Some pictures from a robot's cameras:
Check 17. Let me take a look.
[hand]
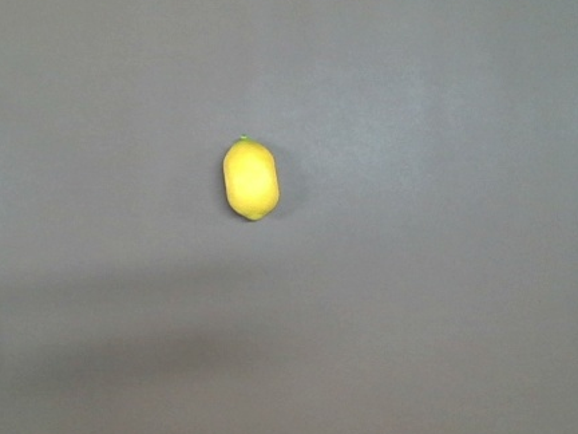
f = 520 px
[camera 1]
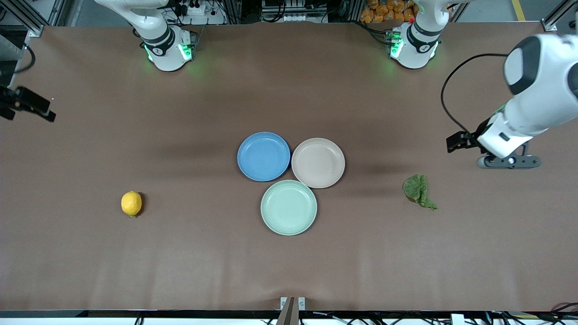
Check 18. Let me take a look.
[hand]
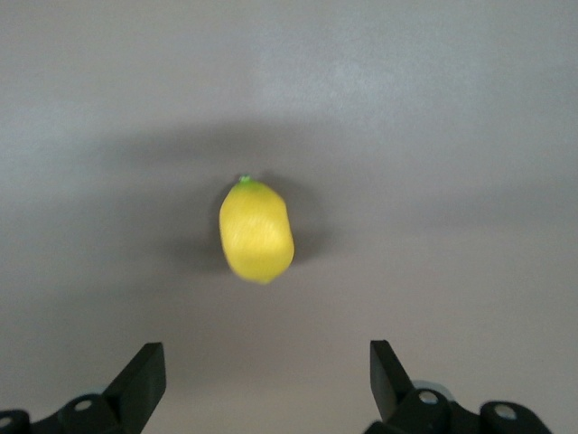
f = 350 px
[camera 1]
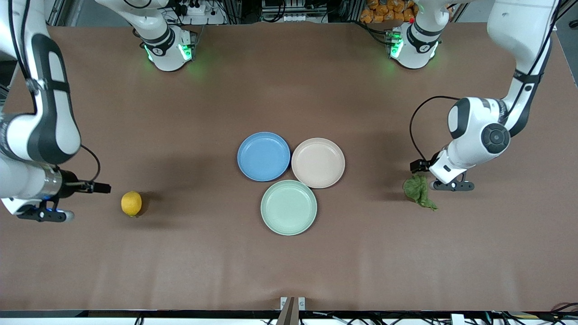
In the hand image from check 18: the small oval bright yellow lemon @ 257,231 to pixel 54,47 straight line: 23.1 cm.
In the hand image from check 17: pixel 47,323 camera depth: 60.5 cm.
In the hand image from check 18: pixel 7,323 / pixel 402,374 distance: 42.5 cm.
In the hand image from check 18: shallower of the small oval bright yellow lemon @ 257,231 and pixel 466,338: The small oval bright yellow lemon @ 257,231.
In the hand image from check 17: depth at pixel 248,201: 56.3 cm.
